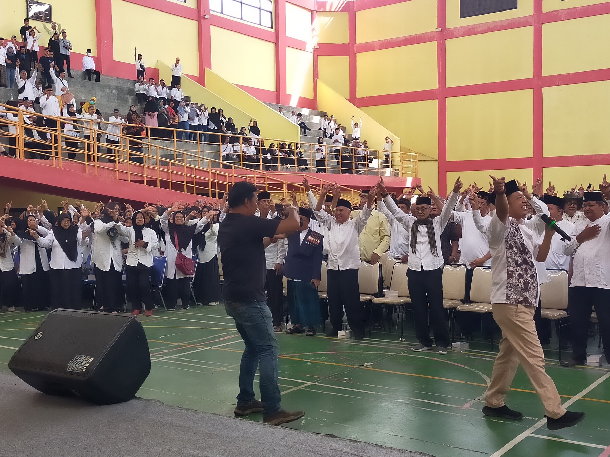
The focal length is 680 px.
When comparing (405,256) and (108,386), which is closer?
(108,386)

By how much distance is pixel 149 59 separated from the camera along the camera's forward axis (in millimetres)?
23542

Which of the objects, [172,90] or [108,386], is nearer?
[108,386]

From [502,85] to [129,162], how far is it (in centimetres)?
1498

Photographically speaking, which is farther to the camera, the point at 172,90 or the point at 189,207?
the point at 172,90

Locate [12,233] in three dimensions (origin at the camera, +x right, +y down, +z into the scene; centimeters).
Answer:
(-486, 9, 1135)

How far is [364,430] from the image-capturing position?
4.83 meters

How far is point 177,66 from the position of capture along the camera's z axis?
893 inches

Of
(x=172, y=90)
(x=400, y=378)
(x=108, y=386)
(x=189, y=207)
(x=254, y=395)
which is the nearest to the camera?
(x=108, y=386)

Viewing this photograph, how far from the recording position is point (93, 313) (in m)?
4.62

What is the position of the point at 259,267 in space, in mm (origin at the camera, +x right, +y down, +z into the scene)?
(-323, 280, 4839)

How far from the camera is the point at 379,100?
28.3m

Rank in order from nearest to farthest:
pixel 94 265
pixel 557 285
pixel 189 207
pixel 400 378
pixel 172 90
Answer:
pixel 400 378 < pixel 557 285 < pixel 94 265 < pixel 189 207 < pixel 172 90

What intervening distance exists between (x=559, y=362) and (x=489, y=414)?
91.4 inches

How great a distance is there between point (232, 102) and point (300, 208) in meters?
16.7

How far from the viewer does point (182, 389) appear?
6.07 m

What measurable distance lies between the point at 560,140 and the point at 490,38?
4.60 meters

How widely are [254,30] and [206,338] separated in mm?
20111

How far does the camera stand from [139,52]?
23.2 meters

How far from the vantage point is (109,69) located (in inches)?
877

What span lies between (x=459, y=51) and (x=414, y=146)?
3992mm

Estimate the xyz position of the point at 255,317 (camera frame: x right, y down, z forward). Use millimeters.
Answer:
(-352, 625, 4815)

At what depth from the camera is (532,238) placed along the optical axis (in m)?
5.10
